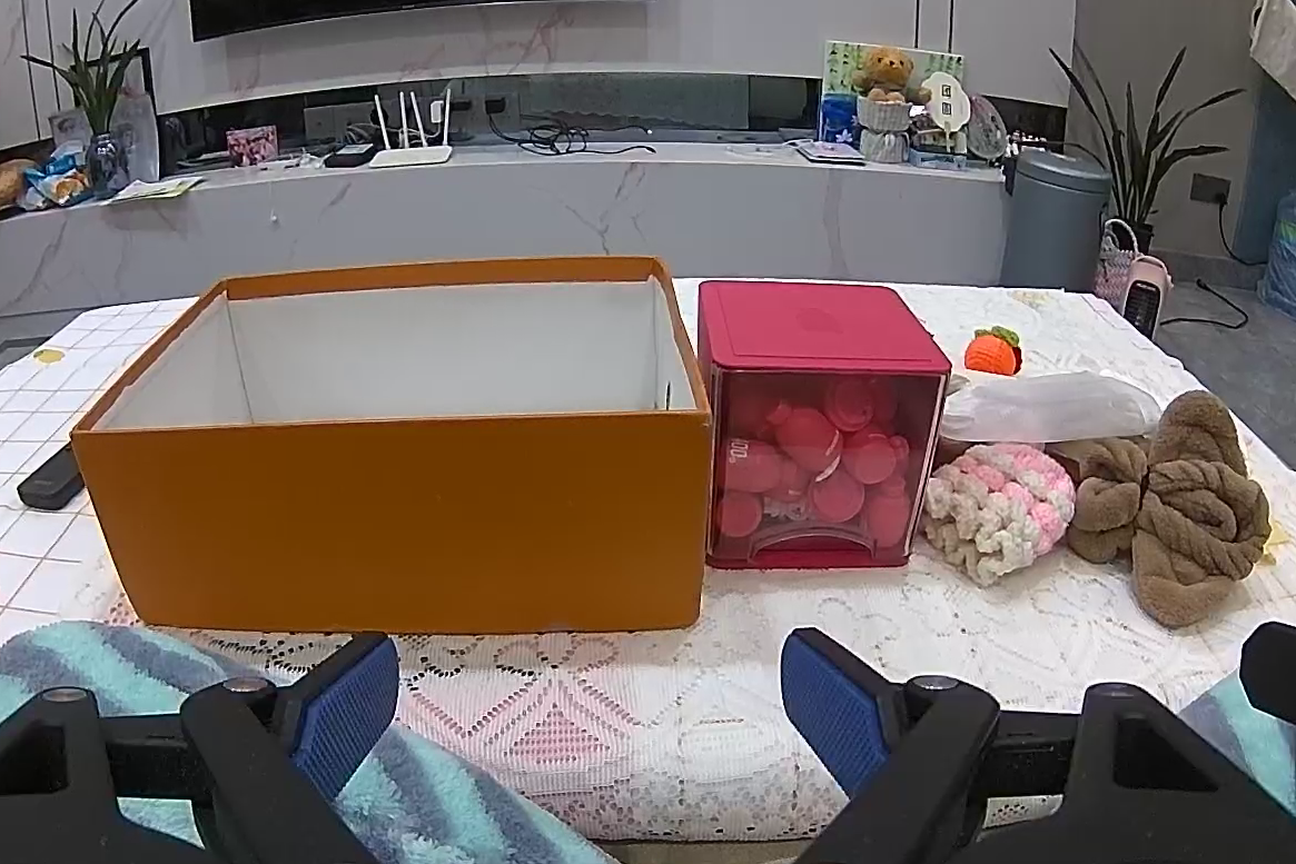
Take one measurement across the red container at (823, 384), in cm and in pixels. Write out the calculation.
True size ≈ 14.8 cm
Edge pixels: (824, 284), (824, 566)
Size in the image = 566 - 284 = 282 px
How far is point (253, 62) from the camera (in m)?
1.869
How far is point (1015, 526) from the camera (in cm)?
38.5
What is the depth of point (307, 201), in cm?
184.3
